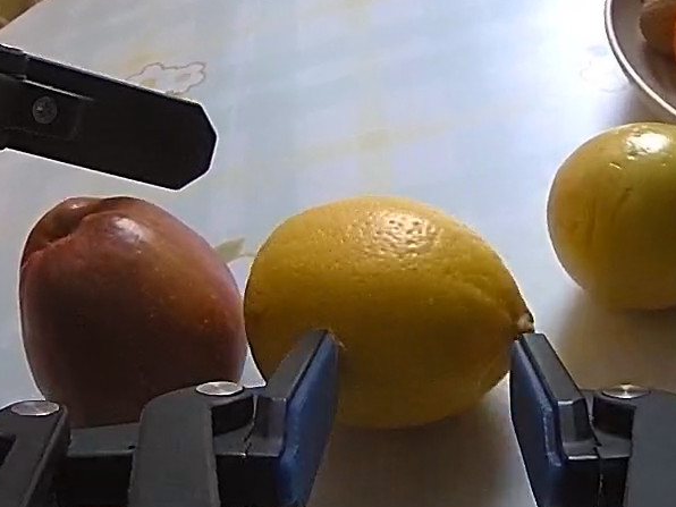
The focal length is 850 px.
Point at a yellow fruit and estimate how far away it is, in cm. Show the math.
Location: (421, 306)
Opposite edges: (267, 237), (496, 383)
Span in the image = √((496 − 267)² + (383 − 237)²) = 272 px
Actual span ≈ 5.0 cm
Depth = focal length × actual span / span in the image = 850 × 5.0 / 272 = 15.6 cm
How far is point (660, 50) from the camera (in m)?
0.274
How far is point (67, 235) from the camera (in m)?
0.196
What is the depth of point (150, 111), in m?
0.161
